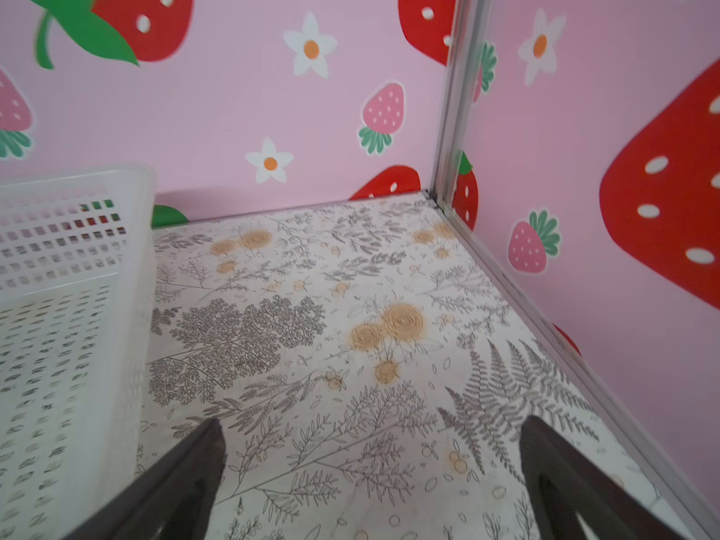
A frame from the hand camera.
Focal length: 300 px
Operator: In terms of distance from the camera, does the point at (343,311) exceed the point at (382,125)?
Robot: Nope
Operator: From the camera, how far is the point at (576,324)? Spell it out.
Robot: Thirty-one centimetres
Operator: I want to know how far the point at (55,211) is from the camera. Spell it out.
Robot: Thirty-one centimetres
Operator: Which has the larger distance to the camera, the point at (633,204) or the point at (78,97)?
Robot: The point at (78,97)
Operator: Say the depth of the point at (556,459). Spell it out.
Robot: Eight centimetres
